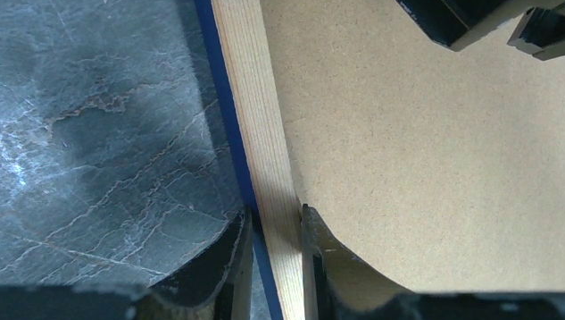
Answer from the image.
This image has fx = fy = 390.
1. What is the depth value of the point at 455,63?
17.5cm.
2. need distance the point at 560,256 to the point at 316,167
21.4cm.
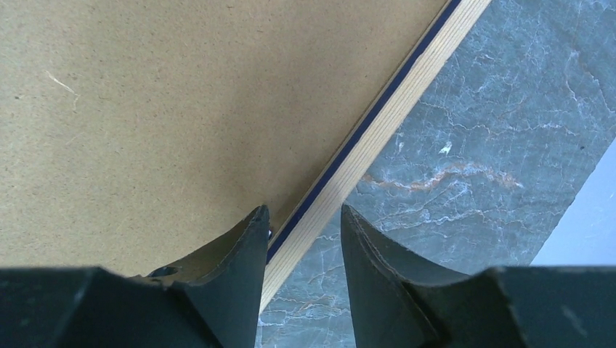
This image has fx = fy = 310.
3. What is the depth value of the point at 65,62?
10.5cm.
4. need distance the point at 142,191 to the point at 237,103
5.4cm.
